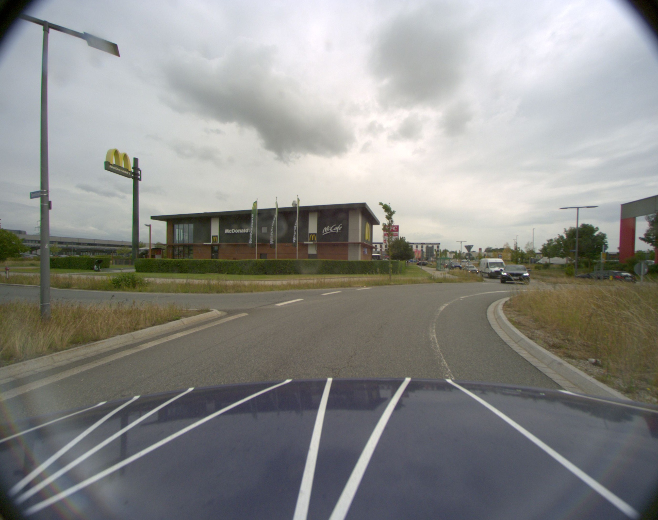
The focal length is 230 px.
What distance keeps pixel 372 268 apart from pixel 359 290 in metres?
13.8

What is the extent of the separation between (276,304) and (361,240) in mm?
26550

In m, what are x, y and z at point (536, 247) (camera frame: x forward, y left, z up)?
(55.72, -49.82, 3.58)

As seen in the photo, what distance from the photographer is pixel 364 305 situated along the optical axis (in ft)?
28.3

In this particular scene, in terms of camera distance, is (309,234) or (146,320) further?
(309,234)

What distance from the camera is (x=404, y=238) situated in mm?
48028

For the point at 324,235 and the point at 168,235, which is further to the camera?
the point at 168,235

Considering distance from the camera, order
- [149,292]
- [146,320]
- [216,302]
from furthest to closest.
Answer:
[149,292], [216,302], [146,320]

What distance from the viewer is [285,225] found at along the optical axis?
3672 cm

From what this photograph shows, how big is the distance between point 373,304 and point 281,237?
30139mm

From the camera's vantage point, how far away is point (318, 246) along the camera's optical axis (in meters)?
35.0

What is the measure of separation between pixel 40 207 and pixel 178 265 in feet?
72.5

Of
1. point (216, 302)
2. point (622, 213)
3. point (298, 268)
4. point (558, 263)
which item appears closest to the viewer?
point (216, 302)

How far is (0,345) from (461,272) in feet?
122

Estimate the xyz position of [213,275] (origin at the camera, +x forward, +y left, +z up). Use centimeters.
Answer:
(2135, 1084, -120)

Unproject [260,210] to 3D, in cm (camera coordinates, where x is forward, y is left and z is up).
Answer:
(3603, 1089, 807)

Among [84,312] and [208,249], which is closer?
[84,312]

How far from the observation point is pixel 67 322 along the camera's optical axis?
18.3 ft

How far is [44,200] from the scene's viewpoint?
532 centimetres

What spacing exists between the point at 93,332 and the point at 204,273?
67.3ft

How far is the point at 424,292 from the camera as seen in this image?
1277 cm

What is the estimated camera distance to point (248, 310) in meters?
7.89

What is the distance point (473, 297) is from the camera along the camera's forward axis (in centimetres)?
1073
